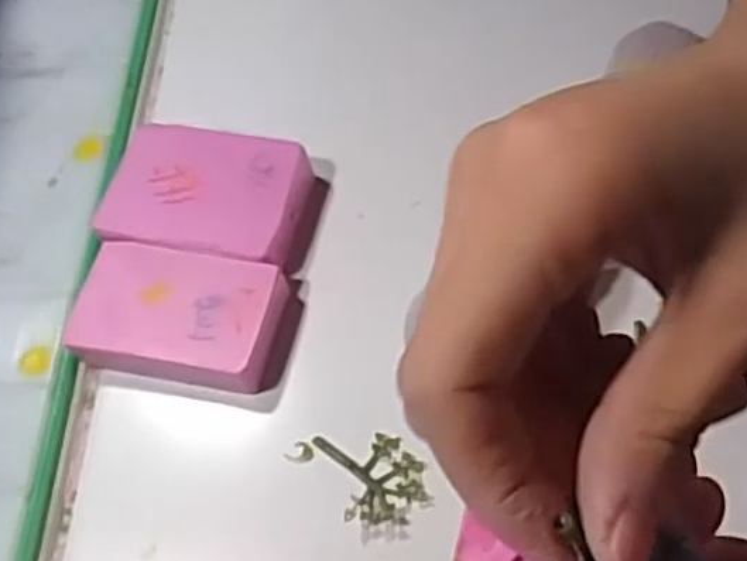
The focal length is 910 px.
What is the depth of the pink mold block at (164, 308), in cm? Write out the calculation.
Edges: (77, 297), (276, 333)
Physical span ≈ 7.4 cm
Apparent span = √((276 − 77)² + (333 − 297)²) = 202 px
Distance = focal length × physical span ÷ apparent span = 910 × 7.4 ÷ 202 = 33.3 cm
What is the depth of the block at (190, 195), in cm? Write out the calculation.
Edges: (113, 178), (305, 207)
Physical span ≈ 7.6 cm
Apparent span = √((305 − 113)² + (207 − 178)²) = 194 px
Distance = focal length × physical span ÷ apparent span = 910 × 7.6 ÷ 194 = 35.6 cm
